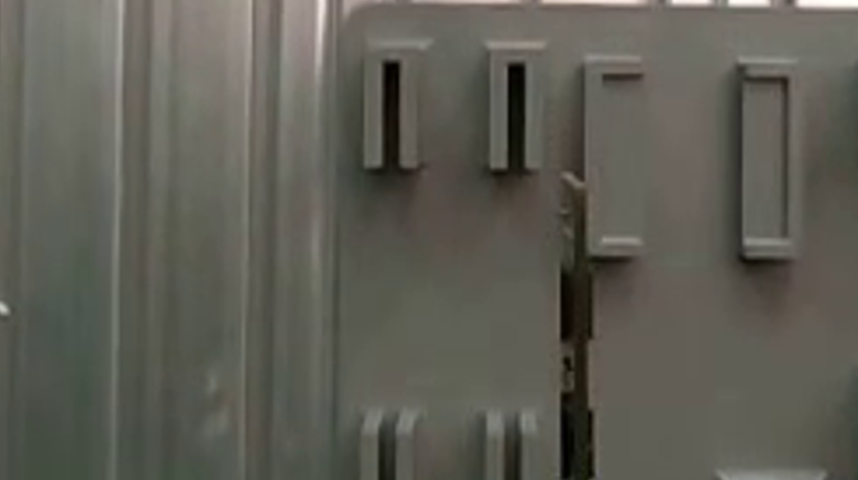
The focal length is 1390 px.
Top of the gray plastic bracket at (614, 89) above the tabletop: 0.019 m
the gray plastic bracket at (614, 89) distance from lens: 0.414 m
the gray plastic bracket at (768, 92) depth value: 0.415 m
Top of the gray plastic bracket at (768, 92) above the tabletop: 0.019 m
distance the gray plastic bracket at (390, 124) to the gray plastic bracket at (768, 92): 0.113 m
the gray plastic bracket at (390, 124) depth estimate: 0.408 m
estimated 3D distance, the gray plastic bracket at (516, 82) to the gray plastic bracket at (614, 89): 0.029 m
